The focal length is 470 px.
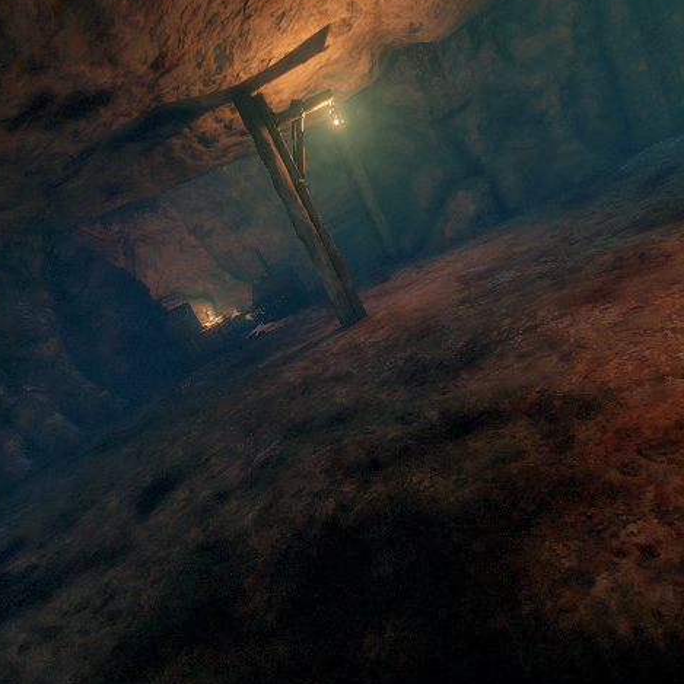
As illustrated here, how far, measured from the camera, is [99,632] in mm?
3621

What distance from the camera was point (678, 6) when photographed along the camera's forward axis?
40.2 feet

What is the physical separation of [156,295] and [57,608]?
14.0m

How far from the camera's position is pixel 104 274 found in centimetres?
1519

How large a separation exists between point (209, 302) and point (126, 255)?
3.06 m

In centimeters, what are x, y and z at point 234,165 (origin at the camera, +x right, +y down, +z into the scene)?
(-370, -602, 1605)

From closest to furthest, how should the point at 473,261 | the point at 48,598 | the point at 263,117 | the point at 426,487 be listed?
1. the point at 426,487
2. the point at 48,598
3. the point at 263,117
4. the point at 473,261

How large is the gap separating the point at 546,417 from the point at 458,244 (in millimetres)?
9338

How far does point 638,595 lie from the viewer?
212 centimetres

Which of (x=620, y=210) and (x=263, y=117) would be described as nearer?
(x=620, y=210)

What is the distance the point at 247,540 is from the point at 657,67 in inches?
597

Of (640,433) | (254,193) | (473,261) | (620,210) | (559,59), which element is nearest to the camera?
(640,433)

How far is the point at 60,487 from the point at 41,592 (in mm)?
3857

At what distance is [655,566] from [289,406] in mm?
4884

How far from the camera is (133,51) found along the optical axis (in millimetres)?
5791

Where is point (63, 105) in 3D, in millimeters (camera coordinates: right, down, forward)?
(-3612, -3054, 6062)

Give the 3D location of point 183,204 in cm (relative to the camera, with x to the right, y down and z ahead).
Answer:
(-542, -465, 1592)

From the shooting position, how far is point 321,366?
7.70 m

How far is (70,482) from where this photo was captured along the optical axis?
8253mm

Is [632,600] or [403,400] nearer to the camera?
[632,600]

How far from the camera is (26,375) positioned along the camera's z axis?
1201 centimetres

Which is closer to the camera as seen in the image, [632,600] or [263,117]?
[632,600]

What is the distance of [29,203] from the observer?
8092 mm
